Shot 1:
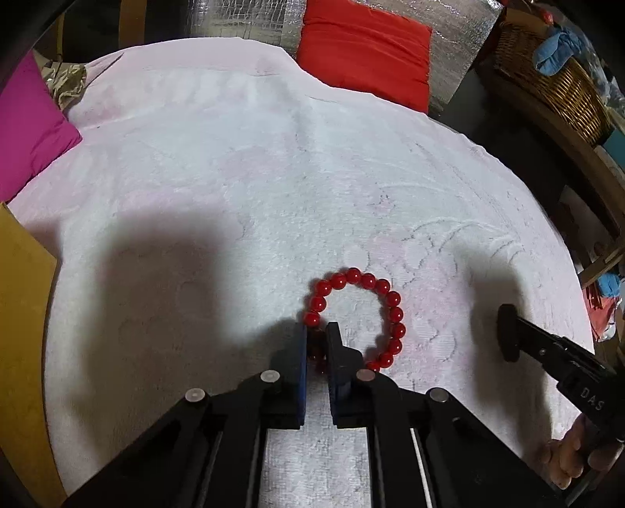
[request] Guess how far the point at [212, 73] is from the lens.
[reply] ~24.6cm
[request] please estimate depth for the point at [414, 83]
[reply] ~48.1cm
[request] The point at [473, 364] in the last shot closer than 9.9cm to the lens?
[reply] no
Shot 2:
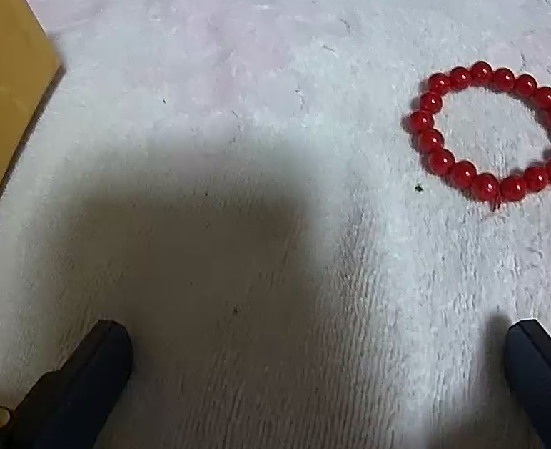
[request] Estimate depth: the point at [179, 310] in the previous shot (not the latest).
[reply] ~10.7cm
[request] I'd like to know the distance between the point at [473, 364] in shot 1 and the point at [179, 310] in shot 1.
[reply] ~18.2cm
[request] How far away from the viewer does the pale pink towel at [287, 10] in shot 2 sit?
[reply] ~19.2cm
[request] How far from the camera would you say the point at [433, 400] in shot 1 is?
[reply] ~6.4cm
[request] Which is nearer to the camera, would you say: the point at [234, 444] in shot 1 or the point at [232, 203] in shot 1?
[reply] the point at [234, 444] in shot 1
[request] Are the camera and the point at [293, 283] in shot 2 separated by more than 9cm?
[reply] yes
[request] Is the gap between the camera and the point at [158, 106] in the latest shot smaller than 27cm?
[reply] yes
